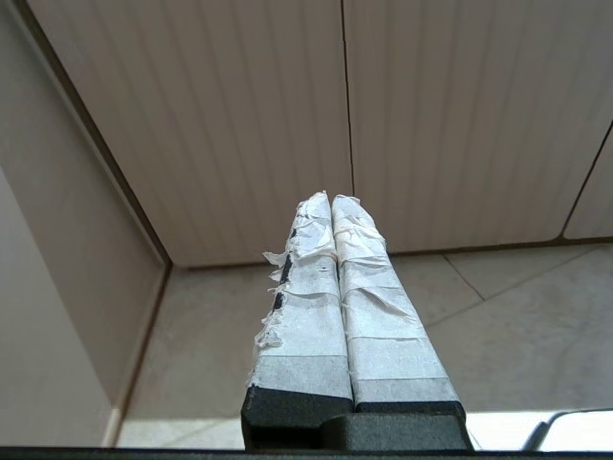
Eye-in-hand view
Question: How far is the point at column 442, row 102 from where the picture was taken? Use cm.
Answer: 64.9 cm

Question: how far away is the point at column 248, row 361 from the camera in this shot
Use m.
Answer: 0.812 m

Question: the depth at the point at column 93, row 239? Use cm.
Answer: 70.1 cm

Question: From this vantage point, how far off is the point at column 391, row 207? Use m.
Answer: 0.810 m

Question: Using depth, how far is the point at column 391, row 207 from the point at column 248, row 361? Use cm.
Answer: 41.2 cm

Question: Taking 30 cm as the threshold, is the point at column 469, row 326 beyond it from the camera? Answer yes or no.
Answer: yes

